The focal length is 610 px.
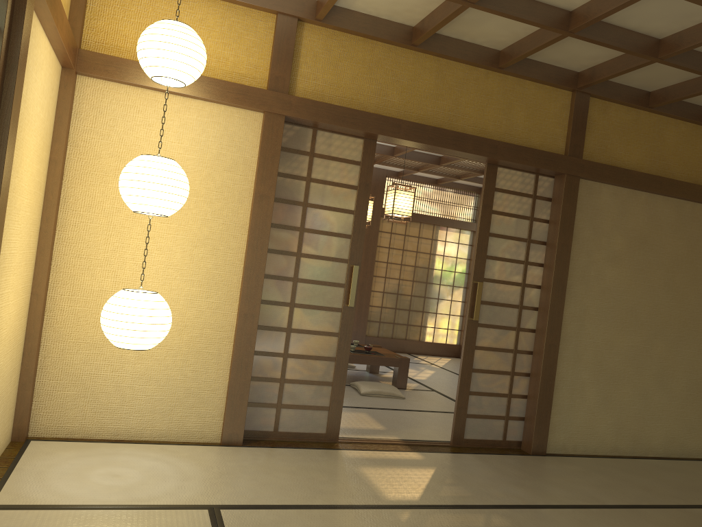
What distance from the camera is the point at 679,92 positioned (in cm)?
475

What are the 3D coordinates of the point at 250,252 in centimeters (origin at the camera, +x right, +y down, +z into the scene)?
(-67, -7, 405)

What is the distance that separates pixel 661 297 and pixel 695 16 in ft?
7.98

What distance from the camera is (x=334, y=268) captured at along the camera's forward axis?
174 inches

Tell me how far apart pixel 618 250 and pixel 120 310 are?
3939 millimetres

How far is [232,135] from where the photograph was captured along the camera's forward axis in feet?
13.2

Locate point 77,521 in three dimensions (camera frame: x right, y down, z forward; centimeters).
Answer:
(-119, 113, 266)

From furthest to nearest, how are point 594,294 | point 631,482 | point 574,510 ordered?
point 594,294
point 631,482
point 574,510

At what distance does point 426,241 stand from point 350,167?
240 inches

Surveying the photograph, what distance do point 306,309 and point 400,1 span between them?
2.17m

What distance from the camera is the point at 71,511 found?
274cm

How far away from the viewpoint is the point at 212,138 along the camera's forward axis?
400cm

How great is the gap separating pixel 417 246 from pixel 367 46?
20.4 ft

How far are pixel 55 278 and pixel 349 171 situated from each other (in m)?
2.08

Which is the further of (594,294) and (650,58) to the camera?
(594,294)

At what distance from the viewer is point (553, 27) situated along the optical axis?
3.78 meters

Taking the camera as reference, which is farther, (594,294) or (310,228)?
(594,294)

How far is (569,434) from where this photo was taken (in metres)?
4.95

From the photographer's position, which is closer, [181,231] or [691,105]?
[181,231]

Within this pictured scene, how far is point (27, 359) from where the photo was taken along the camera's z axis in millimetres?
3595

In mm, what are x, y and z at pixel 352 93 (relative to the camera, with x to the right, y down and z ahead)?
(7, -1197, 4289)

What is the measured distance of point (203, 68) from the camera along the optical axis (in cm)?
328

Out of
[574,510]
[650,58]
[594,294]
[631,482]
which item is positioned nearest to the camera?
[574,510]
